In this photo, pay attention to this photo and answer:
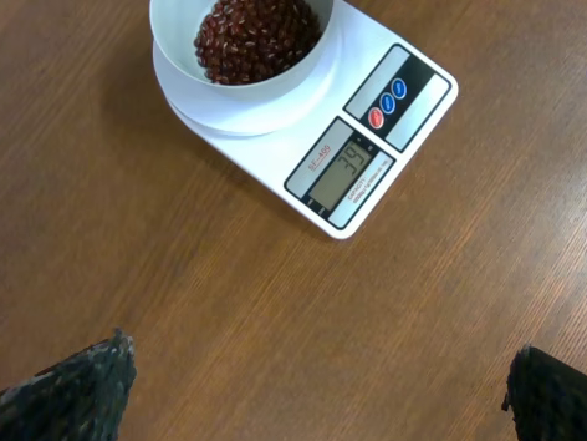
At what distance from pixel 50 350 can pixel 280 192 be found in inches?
8.64

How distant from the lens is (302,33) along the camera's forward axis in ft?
0.95

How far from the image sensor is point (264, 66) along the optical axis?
0.28 m

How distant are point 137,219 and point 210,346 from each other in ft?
0.39

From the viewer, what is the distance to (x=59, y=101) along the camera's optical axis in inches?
14.49

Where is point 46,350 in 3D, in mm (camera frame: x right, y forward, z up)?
(-192, 330, -102)

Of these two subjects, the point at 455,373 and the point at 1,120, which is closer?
the point at 455,373

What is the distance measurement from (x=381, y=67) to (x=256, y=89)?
0.342 feet

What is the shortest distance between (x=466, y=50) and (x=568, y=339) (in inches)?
9.25

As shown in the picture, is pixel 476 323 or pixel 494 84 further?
pixel 494 84

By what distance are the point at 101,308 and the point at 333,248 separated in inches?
7.42

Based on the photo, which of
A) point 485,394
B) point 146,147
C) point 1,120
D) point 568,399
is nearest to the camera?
point 568,399

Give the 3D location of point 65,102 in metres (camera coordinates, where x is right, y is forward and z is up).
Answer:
(-0.197, 0.367, 0.102)

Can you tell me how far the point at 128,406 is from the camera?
1.023 ft

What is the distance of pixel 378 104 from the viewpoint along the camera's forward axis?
0.30 metres

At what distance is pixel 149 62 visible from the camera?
0.36 m

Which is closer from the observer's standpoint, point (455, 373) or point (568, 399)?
point (568, 399)

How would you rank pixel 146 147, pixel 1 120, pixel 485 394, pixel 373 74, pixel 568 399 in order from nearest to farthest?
pixel 568 399 → pixel 485 394 → pixel 373 74 → pixel 146 147 → pixel 1 120

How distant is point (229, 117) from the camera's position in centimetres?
29.7

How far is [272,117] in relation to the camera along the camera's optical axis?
0.965ft

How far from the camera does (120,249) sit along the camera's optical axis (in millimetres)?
335

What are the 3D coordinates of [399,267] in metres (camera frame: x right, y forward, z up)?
(0.080, 0.297, -0.035)

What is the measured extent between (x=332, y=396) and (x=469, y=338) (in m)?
0.11
